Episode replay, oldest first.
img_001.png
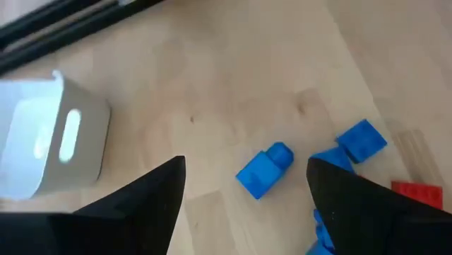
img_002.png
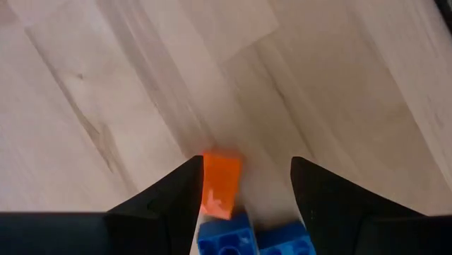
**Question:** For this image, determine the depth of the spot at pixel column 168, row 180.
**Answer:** About 7.8 centimeters from the camera.

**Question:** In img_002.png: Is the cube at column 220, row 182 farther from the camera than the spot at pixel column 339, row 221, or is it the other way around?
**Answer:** The cube at column 220, row 182 is further away.

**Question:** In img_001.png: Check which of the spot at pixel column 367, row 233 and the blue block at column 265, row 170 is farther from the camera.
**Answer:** The blue block at column 265, row 170 is more distant.

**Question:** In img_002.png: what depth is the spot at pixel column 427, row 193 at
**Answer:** Its depth is about 16.0 centimeters.

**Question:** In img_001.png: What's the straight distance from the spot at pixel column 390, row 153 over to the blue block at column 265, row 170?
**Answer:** My estimate is 12.9 centimeters.

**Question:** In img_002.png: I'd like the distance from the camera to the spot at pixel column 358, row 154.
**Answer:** The camera is 15.8 centimeters from the spot at pixel column 358, row 154.

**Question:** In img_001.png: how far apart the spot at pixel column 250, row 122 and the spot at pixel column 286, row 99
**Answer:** Roughly 5.0 centimeters in a straight line.

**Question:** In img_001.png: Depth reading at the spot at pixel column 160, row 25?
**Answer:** Looks like 33.7 centimeters.

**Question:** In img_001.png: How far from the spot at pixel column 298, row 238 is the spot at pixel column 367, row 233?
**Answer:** Just about 18.8 centimeters.

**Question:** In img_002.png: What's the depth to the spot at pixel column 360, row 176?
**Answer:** Somewhere near 15.9 centimeters.

